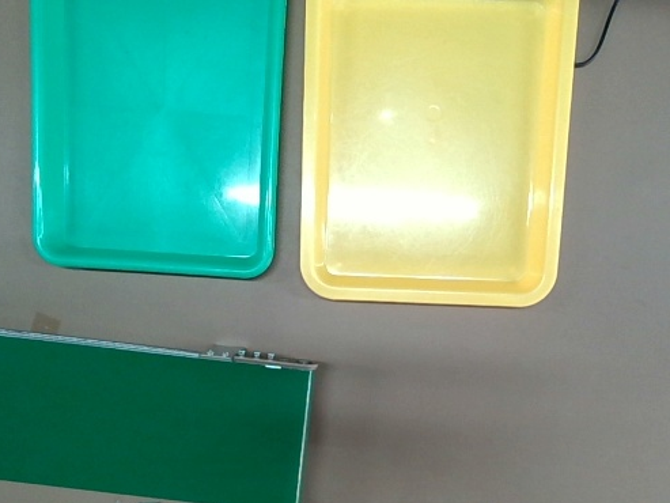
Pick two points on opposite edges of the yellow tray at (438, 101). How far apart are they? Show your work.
Actual span ≈ 26.7 cm
Edges: (303, 148), (565, 153)
Span in pixels = √((565 - 303)² + (153 - 148)²) = 262 px
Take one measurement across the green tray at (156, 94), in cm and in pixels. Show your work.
Actual span ≈ 25.1 cm
Edges: (34, 139), (277, 139)
Span in pixels = 277 - 34 = 243 px
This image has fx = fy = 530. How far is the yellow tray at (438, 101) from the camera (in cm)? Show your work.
Depth = focal length · actual span / span in pixels = 530 · 26.7 / 262 = 54.0 cm
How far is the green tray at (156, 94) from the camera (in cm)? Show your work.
Depth = focal length · actual span / span in pixels = 530 · 25.1 / 243 = 54.7 cm
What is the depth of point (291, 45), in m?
0.54
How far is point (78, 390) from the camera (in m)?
0.52
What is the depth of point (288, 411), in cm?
52.0
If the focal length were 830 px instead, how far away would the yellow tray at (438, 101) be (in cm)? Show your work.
Depth = focal length · actual span / span in pixels = 830 · 26.7 / 262 = 84.6 cm
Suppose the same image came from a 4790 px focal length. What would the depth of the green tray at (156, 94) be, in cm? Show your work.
Depth = focal length · actual span / span in pixels = 4790 · 25.1 / 243 = 494.8 cm
